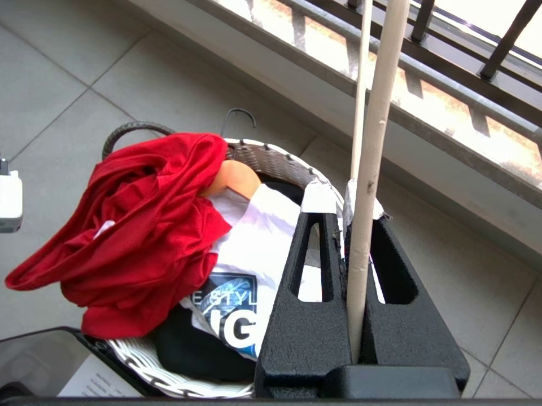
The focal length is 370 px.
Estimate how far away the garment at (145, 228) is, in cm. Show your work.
Actual size ≈ 26.6 cm
Opposite edges: (84, 305), (219, 137)
Size in pixels = sqrt((219 - 84)^2 + (305 - 137)^2) = 216 px
Depth = focal length * actual size / size in pixels = 370 * 26.6 / 216 = 45.6 cm
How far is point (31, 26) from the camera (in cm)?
107.5
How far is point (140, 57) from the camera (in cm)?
102.4
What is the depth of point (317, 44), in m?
0.674
